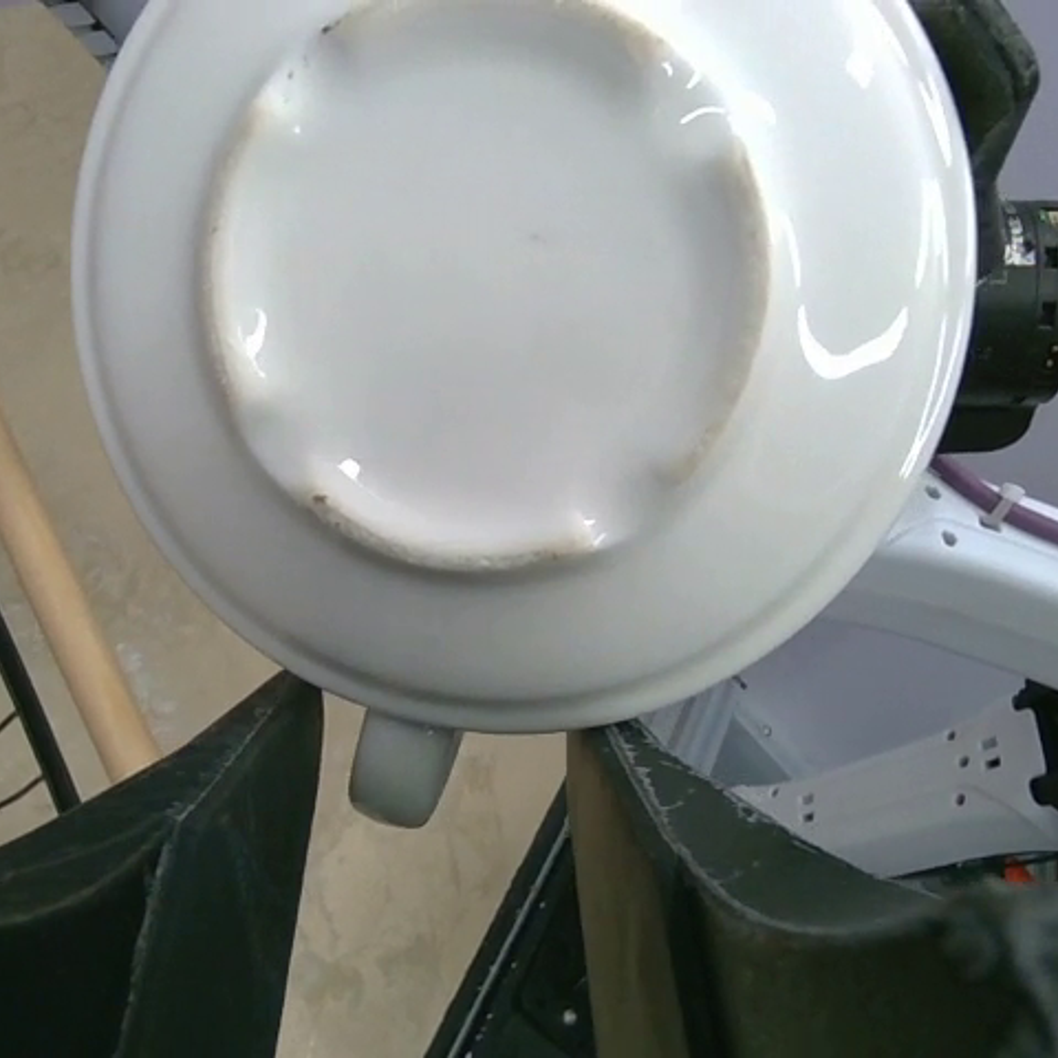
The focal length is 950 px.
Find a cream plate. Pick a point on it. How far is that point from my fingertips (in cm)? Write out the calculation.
Where the fingertips would meet: at (441, 691), depth ≈ 14.8 cm
Cream plate: at (525, 254), depth ≈ 9.9 cm
Ahead = object depth − fingertip depth = 9.9 − 14.8 = -4.9 cm
Right of the fingertips ≈ 1.1 cm
Down from the fingertips ≈ -5.4 cm
Total distance = √(ahead² + right² + down²) = √((-4.9)² + 1.1² + (-5.4)²) = 7.4 cm
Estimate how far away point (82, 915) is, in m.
0.063
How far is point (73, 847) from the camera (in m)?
0.081
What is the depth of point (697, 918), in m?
0.064
